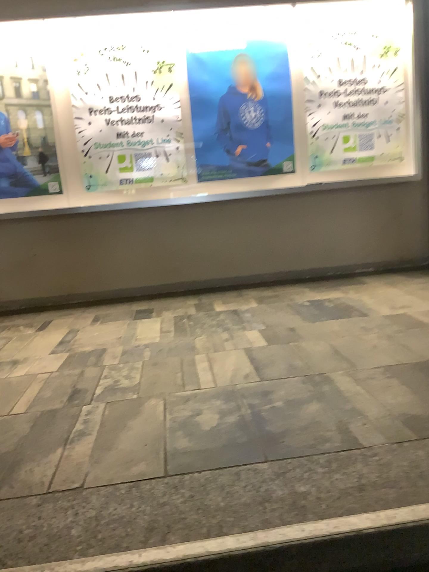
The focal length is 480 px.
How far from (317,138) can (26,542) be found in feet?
12.0

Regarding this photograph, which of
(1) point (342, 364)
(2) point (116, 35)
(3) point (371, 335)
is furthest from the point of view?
(2) point (116, 35)

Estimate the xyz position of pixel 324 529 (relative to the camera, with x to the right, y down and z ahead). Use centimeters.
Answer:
(24, 54, 102)

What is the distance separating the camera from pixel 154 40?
12.2 feet

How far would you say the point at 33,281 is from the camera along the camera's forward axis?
395cm

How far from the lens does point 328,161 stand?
4.03 meters

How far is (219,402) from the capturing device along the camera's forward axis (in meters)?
1.76

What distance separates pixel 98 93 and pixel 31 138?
0.64 metres

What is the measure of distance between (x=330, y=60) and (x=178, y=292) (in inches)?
90.4

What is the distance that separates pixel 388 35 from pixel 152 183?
2.29 meters

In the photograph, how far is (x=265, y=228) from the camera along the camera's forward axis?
4.12 meters

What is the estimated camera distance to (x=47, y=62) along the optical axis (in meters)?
3.69

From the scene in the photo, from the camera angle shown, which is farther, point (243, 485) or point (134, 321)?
point (134, 321)

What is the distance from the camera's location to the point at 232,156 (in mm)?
3951

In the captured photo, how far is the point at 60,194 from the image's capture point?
382 centimetres

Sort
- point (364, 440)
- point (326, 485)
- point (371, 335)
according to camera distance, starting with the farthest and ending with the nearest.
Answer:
point (371, 335) → point (364, 440) → point (326, 485)

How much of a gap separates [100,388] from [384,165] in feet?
10.5

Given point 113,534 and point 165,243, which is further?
point 165,243

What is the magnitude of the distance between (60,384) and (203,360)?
25.6 inches

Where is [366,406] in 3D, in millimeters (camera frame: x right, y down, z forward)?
(513, 426, 1598)

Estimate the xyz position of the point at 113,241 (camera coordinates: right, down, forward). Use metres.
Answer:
(-0.83, -0.32, 3.98)

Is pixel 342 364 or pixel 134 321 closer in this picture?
pixel 342 364

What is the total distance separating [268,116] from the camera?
3.93 m
